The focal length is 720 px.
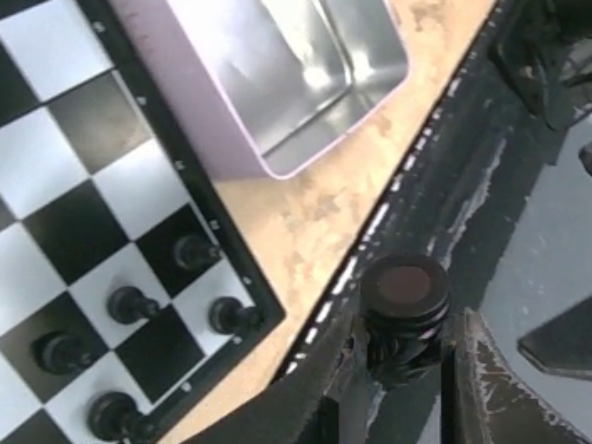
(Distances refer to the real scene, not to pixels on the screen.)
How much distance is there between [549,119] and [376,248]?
0.207 m

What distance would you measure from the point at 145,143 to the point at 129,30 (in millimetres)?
47

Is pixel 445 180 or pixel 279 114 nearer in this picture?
pixel 279 114

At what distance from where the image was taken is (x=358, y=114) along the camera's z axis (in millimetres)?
387

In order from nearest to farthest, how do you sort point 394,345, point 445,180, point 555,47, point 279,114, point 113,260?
point 394,345 < point 113,260 < point 279,114 < point 445,180 < point 555,47

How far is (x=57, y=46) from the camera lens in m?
0.302

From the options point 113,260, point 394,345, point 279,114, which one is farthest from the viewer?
point 279,114

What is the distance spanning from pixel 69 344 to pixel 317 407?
22.2cm

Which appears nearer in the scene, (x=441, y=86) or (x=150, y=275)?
(x=150, y=275)

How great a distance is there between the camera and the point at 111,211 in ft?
1.033

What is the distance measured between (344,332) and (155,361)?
21.1 centimetres

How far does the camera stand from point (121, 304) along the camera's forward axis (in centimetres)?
31.3

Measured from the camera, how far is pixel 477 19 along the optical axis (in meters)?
0.496

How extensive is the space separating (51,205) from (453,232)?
0.839 feet

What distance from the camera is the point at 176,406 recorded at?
33.3 cm

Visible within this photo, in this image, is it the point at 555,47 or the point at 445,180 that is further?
the point at 555,47

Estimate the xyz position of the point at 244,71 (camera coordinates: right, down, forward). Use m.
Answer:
(-0.024, -0.075, 0.373)

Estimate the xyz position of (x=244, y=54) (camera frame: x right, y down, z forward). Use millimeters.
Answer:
(-24, -84, 373)

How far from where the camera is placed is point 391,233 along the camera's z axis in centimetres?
43.5

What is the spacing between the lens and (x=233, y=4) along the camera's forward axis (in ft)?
1.215

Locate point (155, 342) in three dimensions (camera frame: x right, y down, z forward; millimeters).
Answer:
(-57, 51, 327)

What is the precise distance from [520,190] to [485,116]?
6.4 cm

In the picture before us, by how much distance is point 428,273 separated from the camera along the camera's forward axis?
13.4 cm
